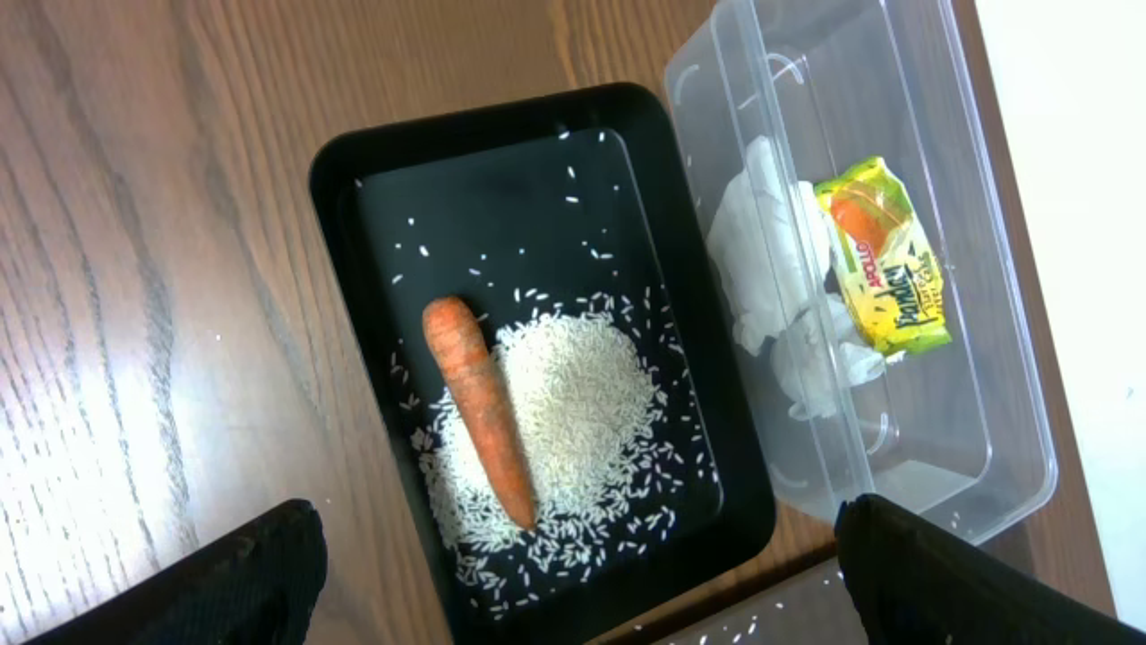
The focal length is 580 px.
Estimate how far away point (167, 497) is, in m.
0.27
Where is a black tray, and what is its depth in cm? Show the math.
Location: (462, 171)
Endpoints: (382, 410), (718, 315)
Apparent span = sqrt((718 - 382)^2 + (410 - 315)^2) = 349 px
Actual span ≈ 19.4 cm
Depth = focal length * actual span / apparent span = 580 * 19.4 / 349 = 32.2 cm
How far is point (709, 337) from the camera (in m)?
0.34
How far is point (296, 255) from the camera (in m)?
0.29
